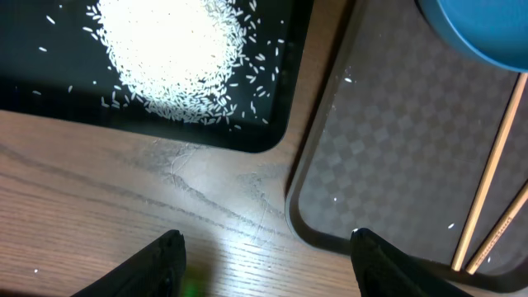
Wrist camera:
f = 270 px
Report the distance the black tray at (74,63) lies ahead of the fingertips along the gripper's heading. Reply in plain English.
Estimated 15.7cm.
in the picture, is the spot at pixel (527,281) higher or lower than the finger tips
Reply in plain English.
In the picture, the spot at pixel (527,281) appears lower than the finger tips.
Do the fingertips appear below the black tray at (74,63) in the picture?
Yes.
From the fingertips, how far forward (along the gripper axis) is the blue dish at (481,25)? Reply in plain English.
Still 19.1cm.
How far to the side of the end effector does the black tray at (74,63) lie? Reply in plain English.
15.8cm to the left, roughly.
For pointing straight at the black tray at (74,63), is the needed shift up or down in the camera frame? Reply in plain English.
Camera frame says up.
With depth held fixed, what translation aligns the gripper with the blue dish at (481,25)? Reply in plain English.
19.3cm to the right and 6.7cm up to line up with the blue dish at (481,25).
